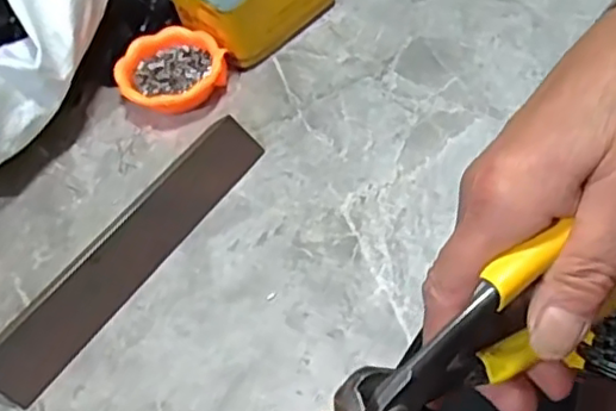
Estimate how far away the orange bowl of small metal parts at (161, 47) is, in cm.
53.7
